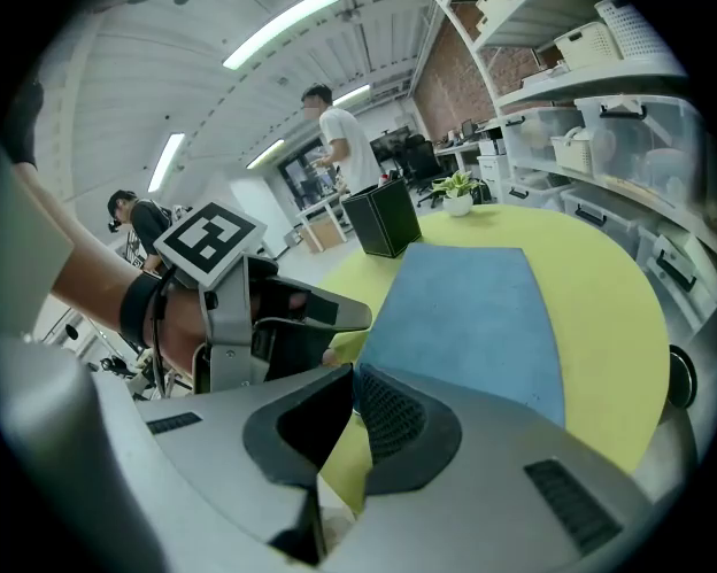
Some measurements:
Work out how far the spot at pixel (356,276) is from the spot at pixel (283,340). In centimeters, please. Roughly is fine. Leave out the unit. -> 20
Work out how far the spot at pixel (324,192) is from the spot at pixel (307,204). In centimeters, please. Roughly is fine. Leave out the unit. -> 64
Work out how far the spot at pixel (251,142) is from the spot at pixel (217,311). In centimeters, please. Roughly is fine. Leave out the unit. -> 529
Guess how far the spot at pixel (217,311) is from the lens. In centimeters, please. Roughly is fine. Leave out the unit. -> 9
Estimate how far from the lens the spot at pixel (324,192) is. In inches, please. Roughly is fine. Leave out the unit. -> 131
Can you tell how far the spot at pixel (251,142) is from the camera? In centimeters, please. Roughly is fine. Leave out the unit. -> 310
